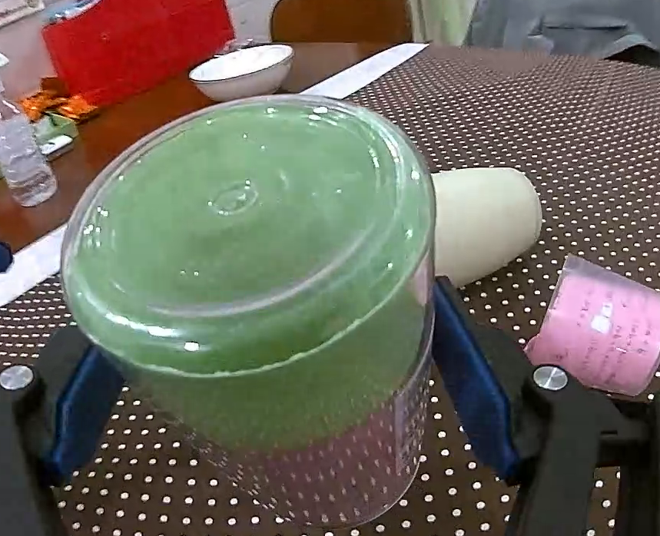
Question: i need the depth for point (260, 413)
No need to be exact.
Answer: It's roughly 82 mm from the lens.

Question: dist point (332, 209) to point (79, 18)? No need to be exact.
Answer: approx 945 mm

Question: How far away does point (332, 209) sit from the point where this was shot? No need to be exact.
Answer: I'd estimate 81 mm.

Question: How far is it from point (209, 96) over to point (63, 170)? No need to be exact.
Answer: I'd say 258 mm.

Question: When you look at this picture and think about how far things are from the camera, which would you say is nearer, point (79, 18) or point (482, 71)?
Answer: Point (482, 71) is in front.

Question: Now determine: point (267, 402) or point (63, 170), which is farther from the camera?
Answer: The farther one is point (63, 170).

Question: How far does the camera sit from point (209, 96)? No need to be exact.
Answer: It's about 686 mm away.

